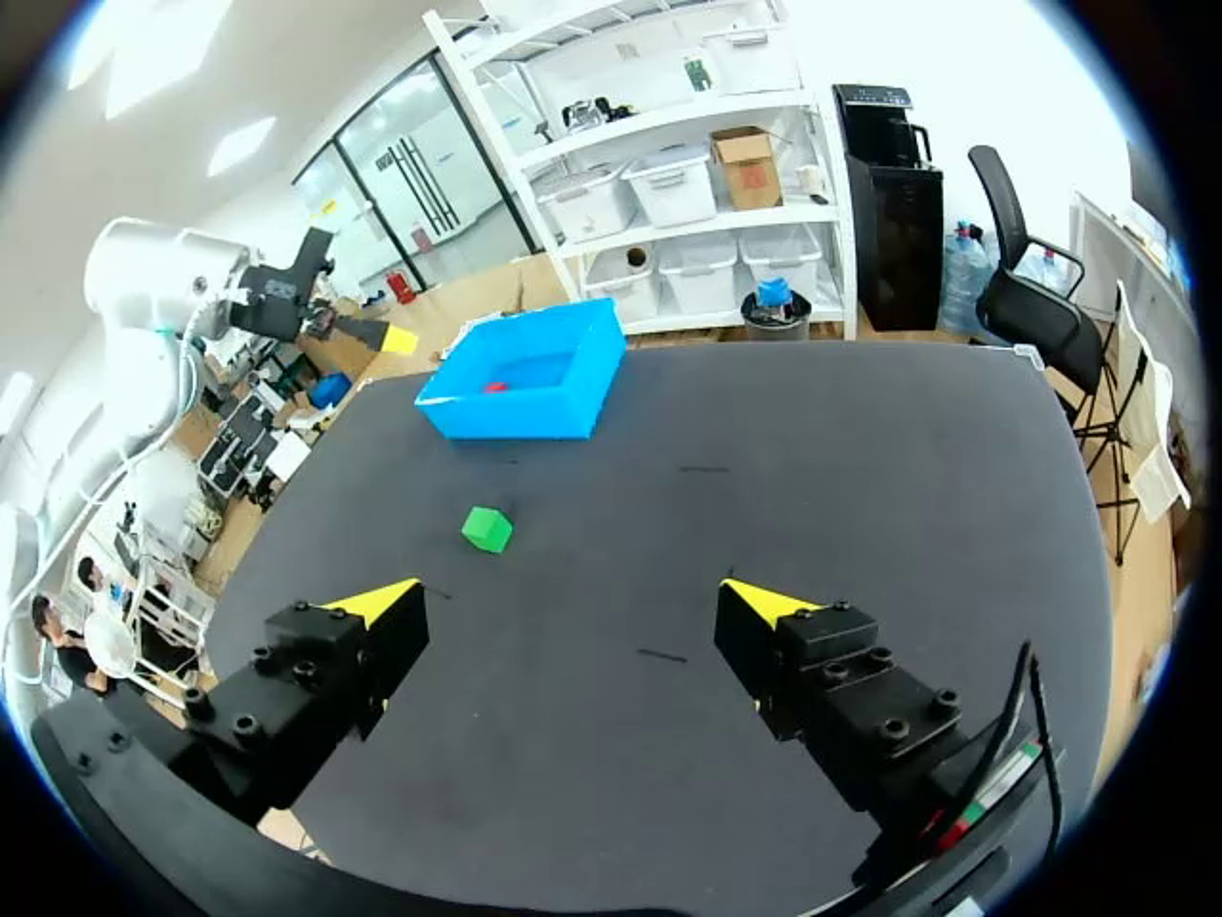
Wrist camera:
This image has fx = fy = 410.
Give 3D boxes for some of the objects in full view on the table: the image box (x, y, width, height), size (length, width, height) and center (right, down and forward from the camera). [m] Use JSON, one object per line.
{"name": "green cube", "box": [462, 506, 52, 48], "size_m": [0.034, 0.034, 0.028], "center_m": [-0.111, 0.069, 0.357]}

